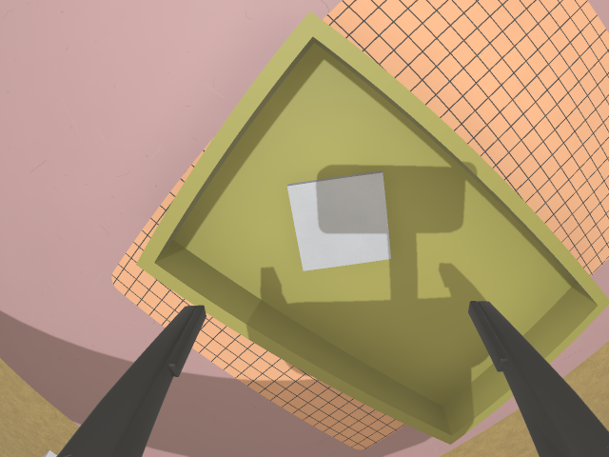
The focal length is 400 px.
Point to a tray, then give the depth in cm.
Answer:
[374, 308], 22.9 cm

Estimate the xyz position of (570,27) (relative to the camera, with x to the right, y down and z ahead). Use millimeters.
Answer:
(144, -112, 163)

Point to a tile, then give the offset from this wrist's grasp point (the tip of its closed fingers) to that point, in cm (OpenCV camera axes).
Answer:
(341, 220), offset (0.8, -3.1, 7.7)

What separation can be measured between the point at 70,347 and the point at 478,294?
0.29 meters

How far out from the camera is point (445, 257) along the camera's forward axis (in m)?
0.21

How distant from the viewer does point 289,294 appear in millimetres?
227

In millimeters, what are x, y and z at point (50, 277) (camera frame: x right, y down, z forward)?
(-177, 34, 237)

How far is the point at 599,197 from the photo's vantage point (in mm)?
199

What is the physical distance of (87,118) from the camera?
19.6cm

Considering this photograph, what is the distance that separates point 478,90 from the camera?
0.598 feet

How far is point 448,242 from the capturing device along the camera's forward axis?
8.31 inches

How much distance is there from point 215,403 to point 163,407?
46mm

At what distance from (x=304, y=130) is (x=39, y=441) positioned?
2.65m

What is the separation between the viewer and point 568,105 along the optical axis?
180 mm

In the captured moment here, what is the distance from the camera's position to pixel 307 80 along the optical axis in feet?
0.60

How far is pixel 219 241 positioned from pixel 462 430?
0.664ft

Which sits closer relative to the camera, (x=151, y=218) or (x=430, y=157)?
(x=430, y=157)
